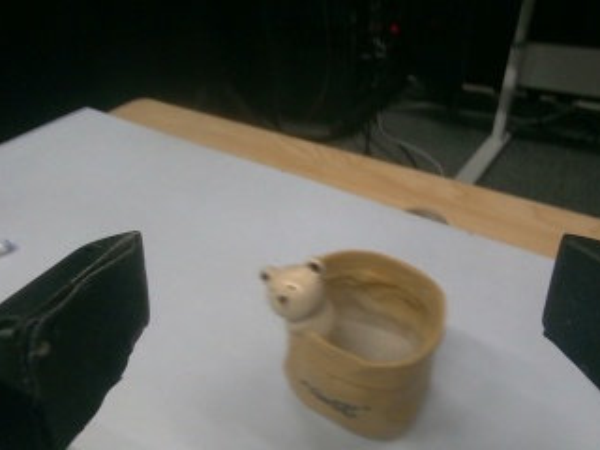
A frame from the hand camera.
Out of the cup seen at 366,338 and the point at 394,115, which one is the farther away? The point at 394,115
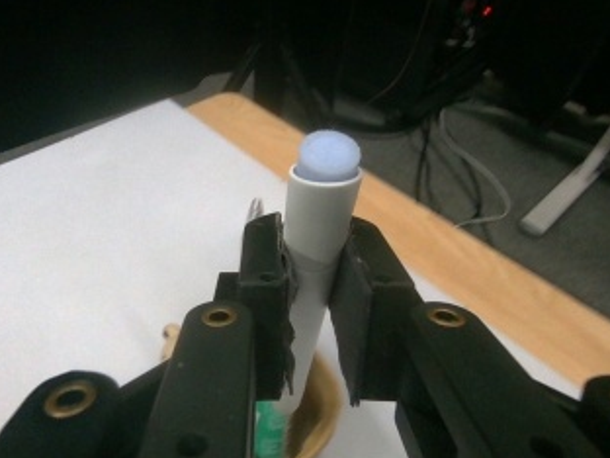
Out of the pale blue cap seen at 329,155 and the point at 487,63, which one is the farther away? The point at 487,63
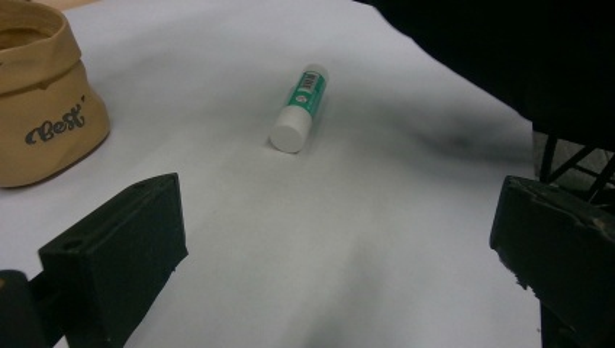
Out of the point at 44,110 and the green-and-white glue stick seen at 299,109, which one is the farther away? The green-and-white glue stick seen at 299,109
